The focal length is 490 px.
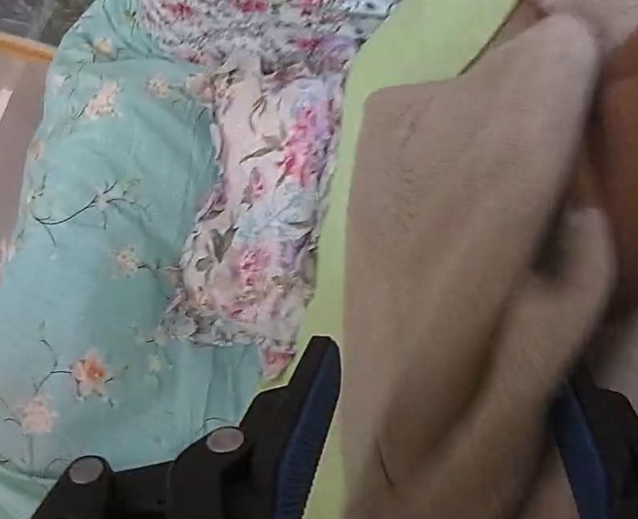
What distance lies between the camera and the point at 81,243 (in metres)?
0.653

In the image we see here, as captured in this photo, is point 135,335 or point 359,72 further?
point 135,335

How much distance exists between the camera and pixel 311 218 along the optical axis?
619 millimetres

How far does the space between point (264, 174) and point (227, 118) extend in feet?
0.390

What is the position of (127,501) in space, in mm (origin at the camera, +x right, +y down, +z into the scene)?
(-37, 43, 76)

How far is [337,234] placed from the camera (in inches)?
20.74

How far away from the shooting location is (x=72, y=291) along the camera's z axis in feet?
2.118

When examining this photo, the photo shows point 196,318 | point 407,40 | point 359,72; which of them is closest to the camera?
point 407,40

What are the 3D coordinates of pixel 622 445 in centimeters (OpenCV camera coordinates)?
(5.3, 3.6, 7.2)

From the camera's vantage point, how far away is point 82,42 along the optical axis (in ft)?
2.466

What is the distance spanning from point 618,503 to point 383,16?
0.508 m

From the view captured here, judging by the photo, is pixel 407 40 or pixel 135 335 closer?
pixel 407 40

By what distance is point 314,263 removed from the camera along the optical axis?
0.618 m

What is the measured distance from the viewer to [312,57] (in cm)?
59.9

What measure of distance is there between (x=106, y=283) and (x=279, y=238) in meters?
0.275

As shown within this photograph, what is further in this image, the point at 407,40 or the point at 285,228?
the point at 285,228

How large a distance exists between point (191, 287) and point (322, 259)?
0.776 ft

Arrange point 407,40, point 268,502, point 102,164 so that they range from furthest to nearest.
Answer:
1. point 102,164
2. point 407,40
3. point 268,502

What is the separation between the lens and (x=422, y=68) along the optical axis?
1.123 feet

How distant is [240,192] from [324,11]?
10.21 inches

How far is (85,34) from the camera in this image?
2.504 feet

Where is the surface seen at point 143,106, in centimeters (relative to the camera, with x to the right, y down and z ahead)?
(-27.5, -21.9, 68.2)

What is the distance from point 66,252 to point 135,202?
0.130m
